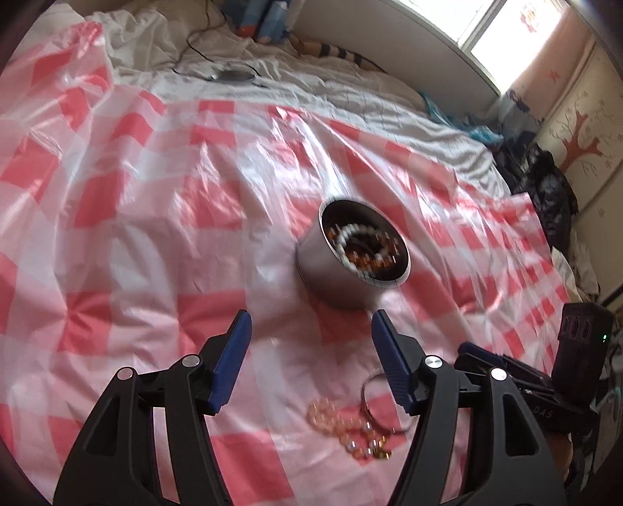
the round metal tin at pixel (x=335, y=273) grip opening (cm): 8.8
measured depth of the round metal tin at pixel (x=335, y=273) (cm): 18.3
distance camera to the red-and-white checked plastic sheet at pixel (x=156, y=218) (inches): 6.4
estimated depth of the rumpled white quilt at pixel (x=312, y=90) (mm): 531
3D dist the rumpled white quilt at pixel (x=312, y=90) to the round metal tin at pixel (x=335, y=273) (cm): 56.8
